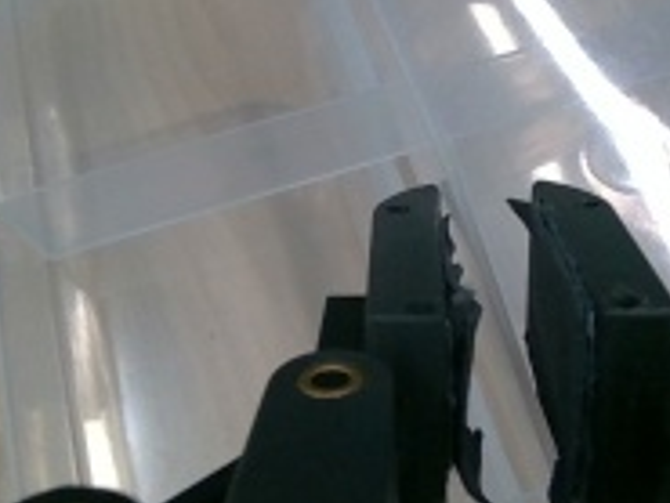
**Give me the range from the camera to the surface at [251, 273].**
Approx. 30.9 cm.

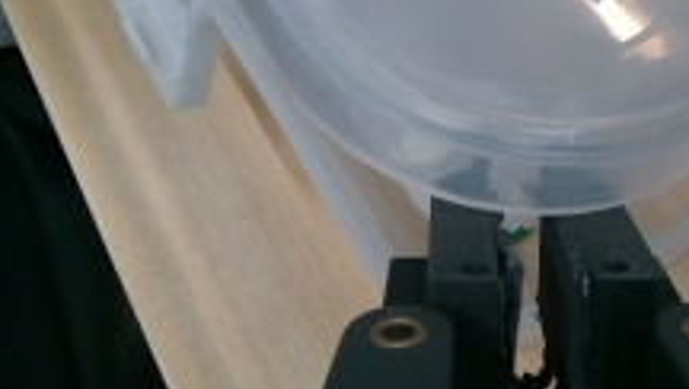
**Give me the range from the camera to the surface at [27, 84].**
Approx. 36.9 cm.

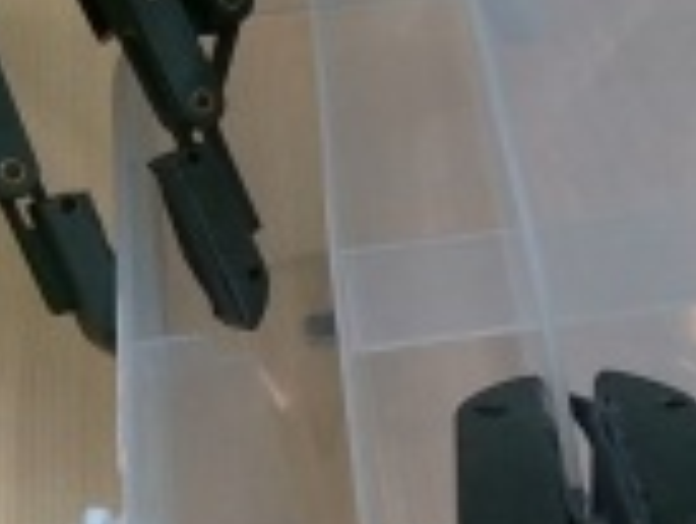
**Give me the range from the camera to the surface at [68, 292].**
Approx. 23.4 cm.

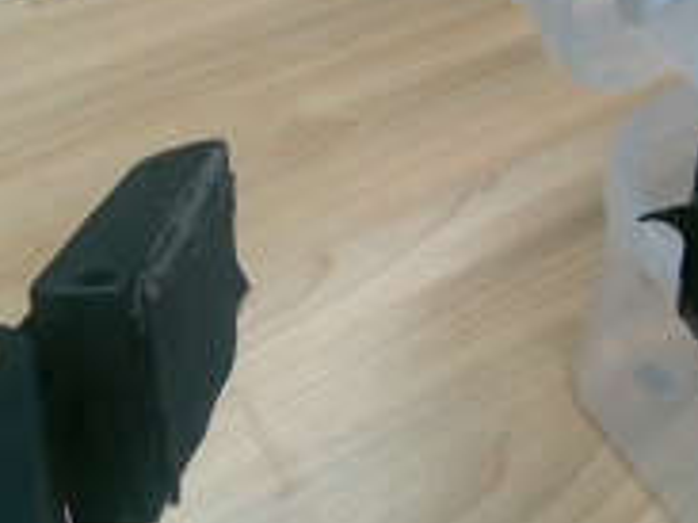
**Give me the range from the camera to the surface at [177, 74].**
Approx. 39.6 cm.

